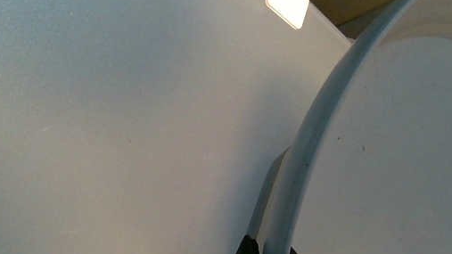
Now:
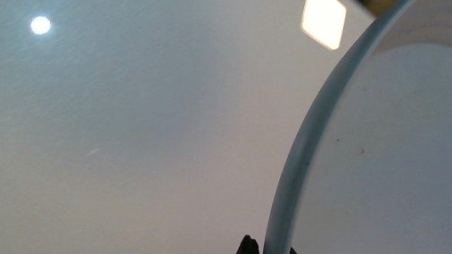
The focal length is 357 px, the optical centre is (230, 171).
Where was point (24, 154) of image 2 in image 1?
out of view
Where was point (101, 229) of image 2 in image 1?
out of view
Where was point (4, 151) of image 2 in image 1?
out of view
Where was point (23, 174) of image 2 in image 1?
out of view
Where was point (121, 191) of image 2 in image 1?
out of view
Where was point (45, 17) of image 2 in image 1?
out of view
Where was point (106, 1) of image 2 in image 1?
out of view
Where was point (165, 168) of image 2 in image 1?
out of view
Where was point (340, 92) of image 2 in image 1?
on the gripper
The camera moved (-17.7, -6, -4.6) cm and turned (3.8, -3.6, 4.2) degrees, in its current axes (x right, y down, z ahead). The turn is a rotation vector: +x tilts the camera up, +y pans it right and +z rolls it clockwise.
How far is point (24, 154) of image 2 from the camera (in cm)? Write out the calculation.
Match in image 1: out of view, so can't triangulate
Estimated depth ~ 27.2 cm
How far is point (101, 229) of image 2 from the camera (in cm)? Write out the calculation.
Match in image 1: out of view, so can't triangulate
Estimated depth ~ 29.1 cm
